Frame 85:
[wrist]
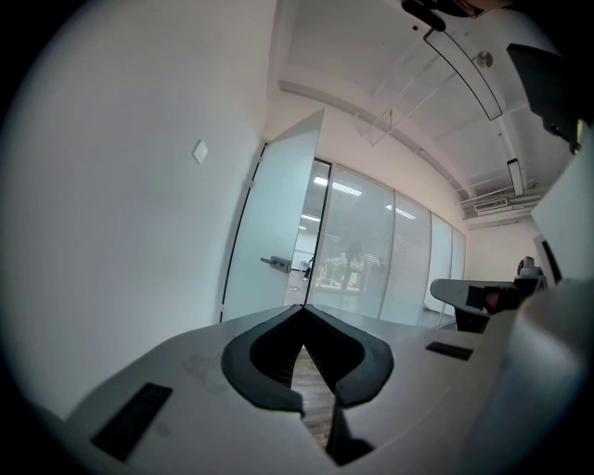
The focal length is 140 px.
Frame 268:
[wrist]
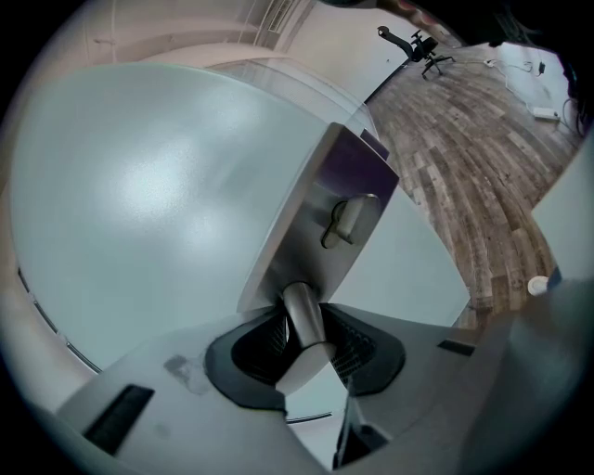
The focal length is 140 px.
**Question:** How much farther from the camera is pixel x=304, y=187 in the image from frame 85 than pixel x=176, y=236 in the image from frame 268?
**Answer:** 0.418 m.

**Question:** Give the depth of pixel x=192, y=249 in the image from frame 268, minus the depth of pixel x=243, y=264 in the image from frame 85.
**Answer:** -0.728 m.

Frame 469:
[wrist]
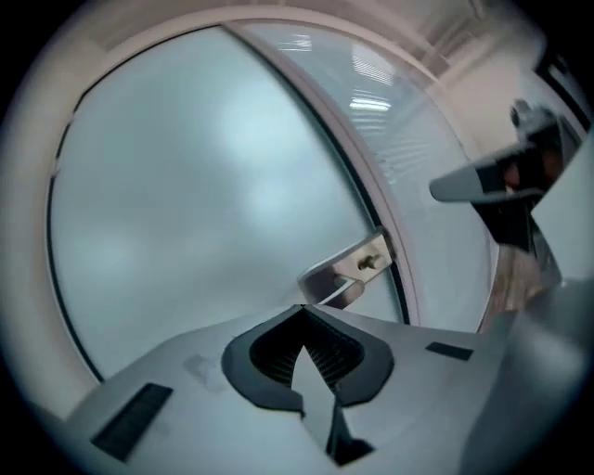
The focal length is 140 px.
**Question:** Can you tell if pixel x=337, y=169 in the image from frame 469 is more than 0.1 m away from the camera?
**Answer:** Yep.

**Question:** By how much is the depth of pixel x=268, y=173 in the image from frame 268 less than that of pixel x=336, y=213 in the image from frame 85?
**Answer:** 0.977 m.

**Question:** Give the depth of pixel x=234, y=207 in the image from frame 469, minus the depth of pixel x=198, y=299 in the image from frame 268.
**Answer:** -0.179 m.

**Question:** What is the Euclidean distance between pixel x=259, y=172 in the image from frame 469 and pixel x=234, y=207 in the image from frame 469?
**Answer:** 0.076 m.

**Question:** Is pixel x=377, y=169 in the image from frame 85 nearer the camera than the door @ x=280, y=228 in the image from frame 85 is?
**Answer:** Nope.

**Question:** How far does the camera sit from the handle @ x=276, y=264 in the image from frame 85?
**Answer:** 0.835 m.

